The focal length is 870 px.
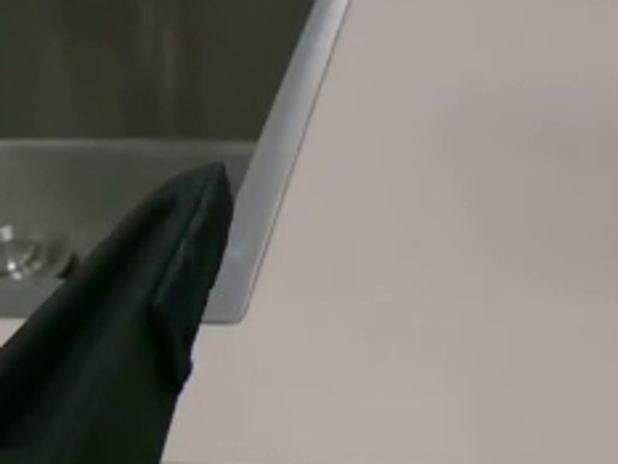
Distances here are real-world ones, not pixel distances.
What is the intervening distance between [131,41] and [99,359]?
65.9 cm

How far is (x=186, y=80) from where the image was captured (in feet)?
2.39

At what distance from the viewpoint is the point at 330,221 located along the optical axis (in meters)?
0.43

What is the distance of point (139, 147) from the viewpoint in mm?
764

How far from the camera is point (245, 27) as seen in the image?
2.278 ft

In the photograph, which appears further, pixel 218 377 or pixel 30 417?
pixel 218 377

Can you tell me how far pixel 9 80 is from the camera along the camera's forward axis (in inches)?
30.11

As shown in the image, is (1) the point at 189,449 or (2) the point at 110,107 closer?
(1) the point at 189,449

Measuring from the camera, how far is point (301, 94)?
1.674ft

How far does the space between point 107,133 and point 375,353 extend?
1.537ft

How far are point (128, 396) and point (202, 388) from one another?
275mm

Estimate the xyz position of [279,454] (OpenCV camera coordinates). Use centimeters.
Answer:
(-0.9, 8.4, 33.6)

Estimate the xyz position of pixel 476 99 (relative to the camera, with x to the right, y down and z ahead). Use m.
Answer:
(0.096, -0.076, 0.487)

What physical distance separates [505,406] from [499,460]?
24 mm

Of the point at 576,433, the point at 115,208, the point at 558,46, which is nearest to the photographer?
the point at 576,433

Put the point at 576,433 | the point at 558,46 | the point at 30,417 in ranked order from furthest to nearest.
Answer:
the point at 558,46
the point at 576,433
the point at 30,417

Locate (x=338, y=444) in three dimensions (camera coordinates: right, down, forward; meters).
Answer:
(0.012, 0.081, 0.335)

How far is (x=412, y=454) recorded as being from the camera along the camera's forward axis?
0.33 metres

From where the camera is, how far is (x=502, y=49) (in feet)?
1.72

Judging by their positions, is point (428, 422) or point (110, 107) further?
point (110, 107)

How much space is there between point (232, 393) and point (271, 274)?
66 mm

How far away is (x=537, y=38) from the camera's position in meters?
0.53

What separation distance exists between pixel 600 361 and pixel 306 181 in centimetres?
18.1
